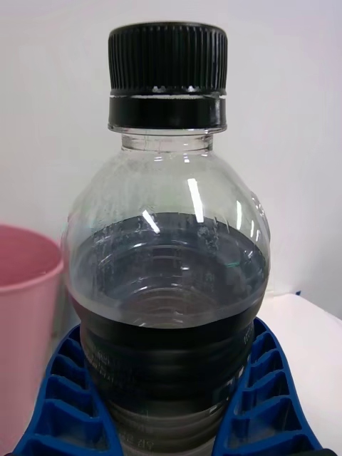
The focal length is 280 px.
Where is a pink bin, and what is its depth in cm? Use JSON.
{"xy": [26, 314], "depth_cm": 24.6}
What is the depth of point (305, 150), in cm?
68.1
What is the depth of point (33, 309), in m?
0.25
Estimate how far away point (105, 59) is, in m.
0.38
